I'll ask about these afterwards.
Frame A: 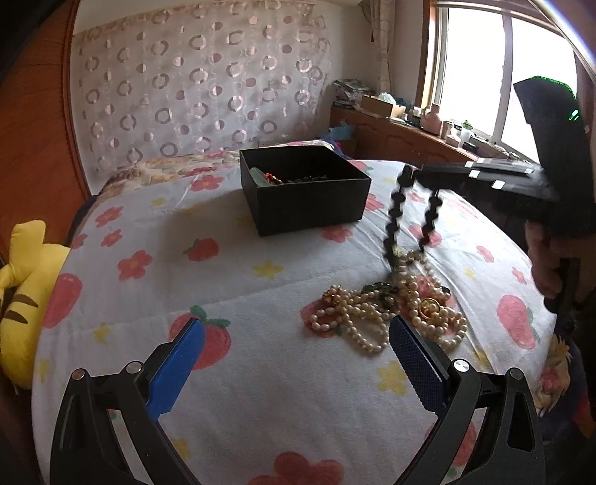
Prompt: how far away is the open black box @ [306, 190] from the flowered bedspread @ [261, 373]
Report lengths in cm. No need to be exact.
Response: About 16 centimetres apart.

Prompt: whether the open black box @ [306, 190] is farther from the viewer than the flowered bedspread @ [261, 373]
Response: yes

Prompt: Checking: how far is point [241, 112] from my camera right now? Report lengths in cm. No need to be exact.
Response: Its depth is about 169 centimetres.

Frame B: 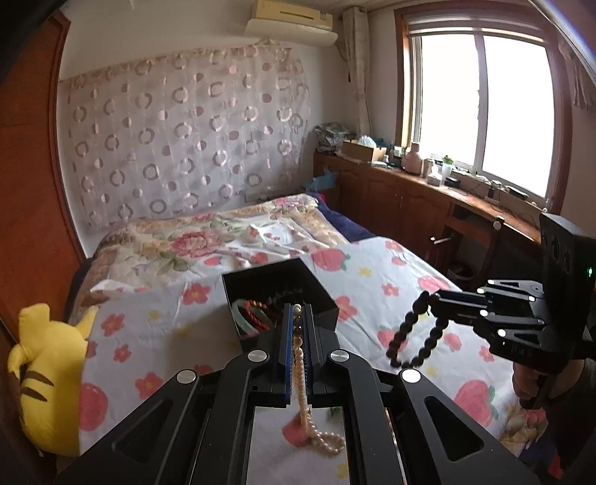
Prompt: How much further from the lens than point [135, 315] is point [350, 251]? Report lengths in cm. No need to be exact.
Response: That's about 18 centimetres.

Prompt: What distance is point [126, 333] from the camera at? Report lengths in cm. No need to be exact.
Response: Its depth is about 27 centimetres.

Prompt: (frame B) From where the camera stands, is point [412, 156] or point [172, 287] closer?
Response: Going with point [172, 287].

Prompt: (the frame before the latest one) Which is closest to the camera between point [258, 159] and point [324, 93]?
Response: Point [258, 159] is in front.

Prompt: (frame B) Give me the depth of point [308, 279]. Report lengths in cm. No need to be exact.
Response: Somewhere near 34 centimetres.

